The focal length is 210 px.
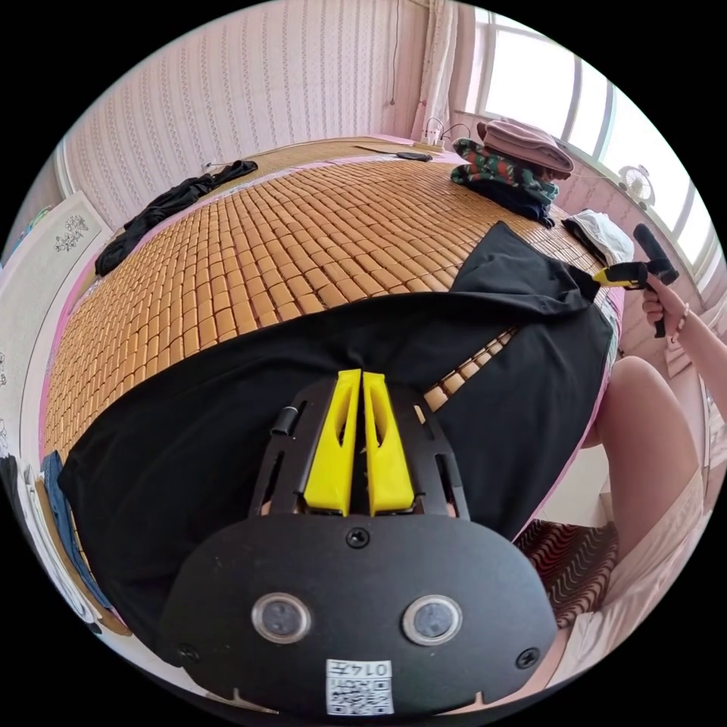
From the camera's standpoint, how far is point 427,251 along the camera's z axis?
310 mm

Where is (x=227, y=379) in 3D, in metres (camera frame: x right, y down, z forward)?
(-0.142, 0.009, 0.188)

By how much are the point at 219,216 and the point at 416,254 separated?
538 mm

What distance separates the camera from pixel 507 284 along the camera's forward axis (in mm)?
273

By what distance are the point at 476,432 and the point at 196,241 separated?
635mm

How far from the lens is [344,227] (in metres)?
0.339

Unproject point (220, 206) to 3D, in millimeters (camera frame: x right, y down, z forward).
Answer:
(-455, -507, 442)

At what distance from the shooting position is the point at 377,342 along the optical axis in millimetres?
217

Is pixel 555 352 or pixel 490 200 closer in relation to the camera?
pixel 555 352

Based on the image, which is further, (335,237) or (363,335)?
(335,237)

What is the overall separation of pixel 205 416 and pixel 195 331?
5.30 inches

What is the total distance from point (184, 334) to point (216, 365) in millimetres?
106

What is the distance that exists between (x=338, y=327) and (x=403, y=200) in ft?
1.414

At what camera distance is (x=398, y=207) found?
0.393 m

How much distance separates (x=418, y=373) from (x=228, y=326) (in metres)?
0.234

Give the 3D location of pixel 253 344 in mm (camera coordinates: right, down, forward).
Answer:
(-122, -28, 207)

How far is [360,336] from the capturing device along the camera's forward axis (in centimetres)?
21.8

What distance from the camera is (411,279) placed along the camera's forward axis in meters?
0.277

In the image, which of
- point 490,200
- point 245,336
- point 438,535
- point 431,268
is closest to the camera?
point 438,535

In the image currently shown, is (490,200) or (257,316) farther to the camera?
(490,200)

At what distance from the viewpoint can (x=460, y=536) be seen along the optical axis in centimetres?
4.4

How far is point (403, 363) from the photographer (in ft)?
0.681

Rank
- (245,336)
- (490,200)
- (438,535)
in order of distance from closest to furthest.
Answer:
(438,535)
(245,336)
(490,200)
